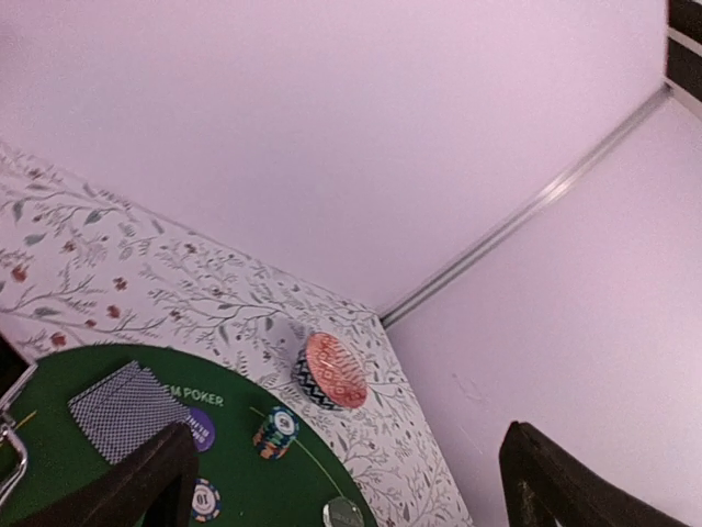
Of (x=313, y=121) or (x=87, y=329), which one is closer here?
(x=87, y=329)

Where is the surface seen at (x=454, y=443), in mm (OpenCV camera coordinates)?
(228, 393, 714)

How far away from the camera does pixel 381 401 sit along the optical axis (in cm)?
62.4

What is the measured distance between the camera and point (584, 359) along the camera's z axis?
61.3 centimetres

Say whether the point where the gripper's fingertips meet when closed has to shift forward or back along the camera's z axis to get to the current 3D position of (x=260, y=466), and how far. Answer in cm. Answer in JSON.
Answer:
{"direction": "forward", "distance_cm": 25.1}

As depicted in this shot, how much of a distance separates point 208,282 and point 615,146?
0.886 meters

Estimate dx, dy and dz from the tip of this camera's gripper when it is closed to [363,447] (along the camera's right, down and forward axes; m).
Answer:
(0.022, 0.223, 0.406)

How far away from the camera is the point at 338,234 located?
0.641m

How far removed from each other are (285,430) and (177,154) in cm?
35.0

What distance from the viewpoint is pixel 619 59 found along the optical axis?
0.534 metres

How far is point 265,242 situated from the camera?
594 millimetres

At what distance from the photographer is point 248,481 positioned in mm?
318

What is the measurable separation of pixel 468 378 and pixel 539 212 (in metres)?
0.401

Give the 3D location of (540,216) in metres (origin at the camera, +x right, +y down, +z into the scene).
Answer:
(0.435, -0.095, 0.768)

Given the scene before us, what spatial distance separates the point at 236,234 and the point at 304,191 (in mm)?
125

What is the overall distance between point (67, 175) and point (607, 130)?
1.013 m

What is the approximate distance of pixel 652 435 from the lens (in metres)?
0.476

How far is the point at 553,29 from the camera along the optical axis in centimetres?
45.1

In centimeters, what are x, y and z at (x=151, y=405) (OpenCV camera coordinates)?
(-17.6, 13.1, 28.7)

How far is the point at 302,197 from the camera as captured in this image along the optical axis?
551 millimetres

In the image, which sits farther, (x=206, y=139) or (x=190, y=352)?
(x=206, y=139)

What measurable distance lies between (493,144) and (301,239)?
0.374m

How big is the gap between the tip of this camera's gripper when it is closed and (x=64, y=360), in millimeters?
289

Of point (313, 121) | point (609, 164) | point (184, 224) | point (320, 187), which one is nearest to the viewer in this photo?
point (313, 121)

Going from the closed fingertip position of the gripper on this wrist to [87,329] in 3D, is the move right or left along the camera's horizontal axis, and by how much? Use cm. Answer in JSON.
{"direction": "left", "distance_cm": 24.4}

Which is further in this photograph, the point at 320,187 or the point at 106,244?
the point at 320,187

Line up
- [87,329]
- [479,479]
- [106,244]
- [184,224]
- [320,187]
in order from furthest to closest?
[479,479] → [320,187] → [184,224] → [106,244] → [87,329]
